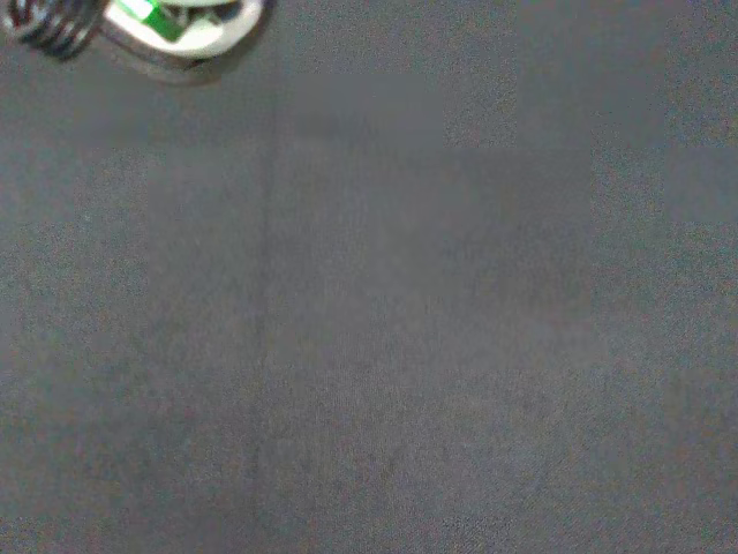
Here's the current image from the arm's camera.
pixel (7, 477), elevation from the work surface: 0.0 cm
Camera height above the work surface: 19.8 cm
